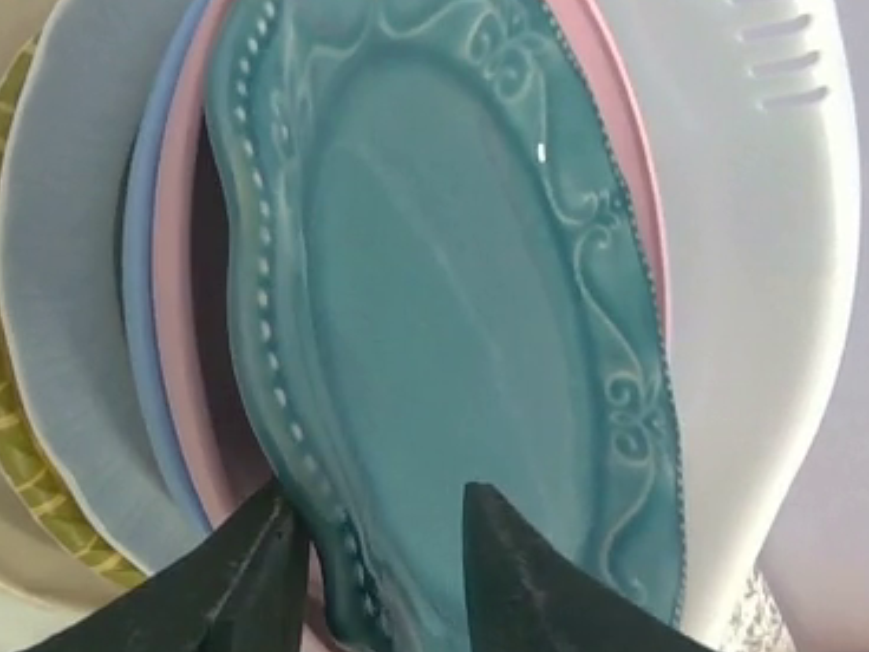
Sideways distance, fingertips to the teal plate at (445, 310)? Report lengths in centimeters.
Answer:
1.2 centimeters to the right
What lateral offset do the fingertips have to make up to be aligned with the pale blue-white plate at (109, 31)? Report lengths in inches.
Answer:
2.2 inches to the left
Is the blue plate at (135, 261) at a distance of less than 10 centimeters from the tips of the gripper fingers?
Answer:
yep
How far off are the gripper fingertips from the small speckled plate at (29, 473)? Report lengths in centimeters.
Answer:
9.5 centimeters
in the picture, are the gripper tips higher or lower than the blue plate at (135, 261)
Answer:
lower
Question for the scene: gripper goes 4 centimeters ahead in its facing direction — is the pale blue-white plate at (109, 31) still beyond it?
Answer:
yep
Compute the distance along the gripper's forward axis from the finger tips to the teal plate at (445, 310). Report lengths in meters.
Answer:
0.051 meters
